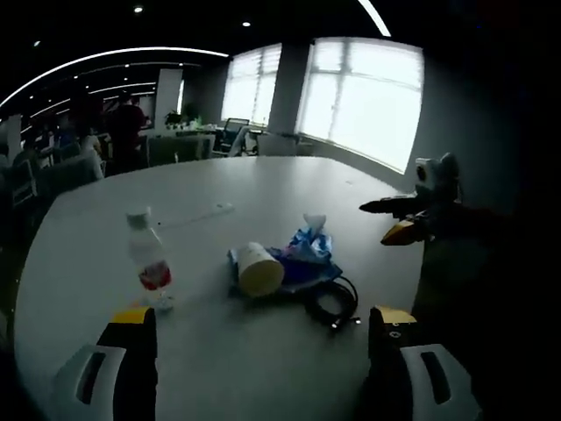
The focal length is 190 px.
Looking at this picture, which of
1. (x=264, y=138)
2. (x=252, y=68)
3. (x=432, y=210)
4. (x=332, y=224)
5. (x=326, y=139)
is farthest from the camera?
(x=252, y=68)

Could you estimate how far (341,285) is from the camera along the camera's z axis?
0.337 metres

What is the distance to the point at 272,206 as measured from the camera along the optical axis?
0.573 m

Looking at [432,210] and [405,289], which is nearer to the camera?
[432,210]

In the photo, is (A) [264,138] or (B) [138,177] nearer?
(B) [138,177]

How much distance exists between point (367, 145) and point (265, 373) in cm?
259.4

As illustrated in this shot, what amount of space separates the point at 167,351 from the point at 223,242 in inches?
10.21

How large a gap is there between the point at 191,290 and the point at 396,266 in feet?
1.584

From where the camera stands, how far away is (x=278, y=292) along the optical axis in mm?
310

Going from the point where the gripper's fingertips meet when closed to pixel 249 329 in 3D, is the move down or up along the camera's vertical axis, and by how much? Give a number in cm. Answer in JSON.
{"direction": "down", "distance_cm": 11.3}

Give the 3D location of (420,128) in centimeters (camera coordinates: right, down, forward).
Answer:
(164.4, -104.8, 142.8)

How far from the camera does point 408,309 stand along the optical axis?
0.960 ft

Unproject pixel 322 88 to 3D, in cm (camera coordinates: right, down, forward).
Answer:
(72.5, -206.2, 228.5)

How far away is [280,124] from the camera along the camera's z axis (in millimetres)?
3012

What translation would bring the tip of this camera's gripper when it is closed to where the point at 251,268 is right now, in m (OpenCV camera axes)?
(-0.035, 0.023, 0.152)

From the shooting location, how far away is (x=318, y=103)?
243.9cm

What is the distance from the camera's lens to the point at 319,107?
2.462 m

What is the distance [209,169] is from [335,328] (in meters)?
0.789

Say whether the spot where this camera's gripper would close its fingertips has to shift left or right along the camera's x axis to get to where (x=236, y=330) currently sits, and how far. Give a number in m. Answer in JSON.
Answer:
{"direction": "left", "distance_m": 0.056}

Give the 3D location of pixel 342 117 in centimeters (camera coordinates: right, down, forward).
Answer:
(95.8, -147.5, 225.0)

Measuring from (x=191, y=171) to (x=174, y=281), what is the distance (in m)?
0.595

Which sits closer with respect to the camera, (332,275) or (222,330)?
(222,330)

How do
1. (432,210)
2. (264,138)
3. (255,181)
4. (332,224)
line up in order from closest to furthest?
1. (432,210)
2. (332,224)
3. (255,181)
4. (264,138)

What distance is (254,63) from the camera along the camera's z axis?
2.954 meters

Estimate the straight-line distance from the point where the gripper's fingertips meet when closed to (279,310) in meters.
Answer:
0.182

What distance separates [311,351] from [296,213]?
40.1 cm

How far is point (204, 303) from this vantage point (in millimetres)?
267
